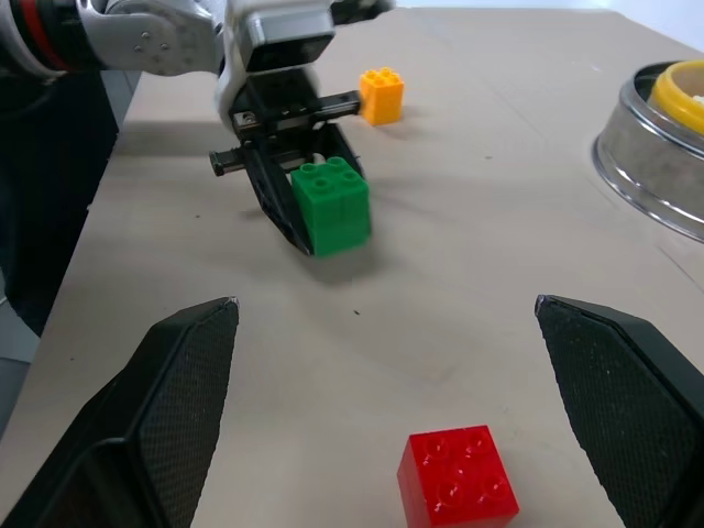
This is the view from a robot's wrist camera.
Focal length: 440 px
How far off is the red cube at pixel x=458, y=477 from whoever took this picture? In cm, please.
15.2 centimetres.

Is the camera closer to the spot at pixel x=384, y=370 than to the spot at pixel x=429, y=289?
Yes.

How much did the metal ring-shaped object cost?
I can't tell its price from the photo.

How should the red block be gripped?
By two opposite sides, gently

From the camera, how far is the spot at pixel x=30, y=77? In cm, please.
31.0 centimetres.

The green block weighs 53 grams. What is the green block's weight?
The green block weighs 53 grams.

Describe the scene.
A robot arm with a black gripper holds a green toy block over a light-coloured table. An orange block sits behind it, a red block is near the front, and a round metal object with a yellow ring is at the right. Two dark gripper fingers frame the view from below.

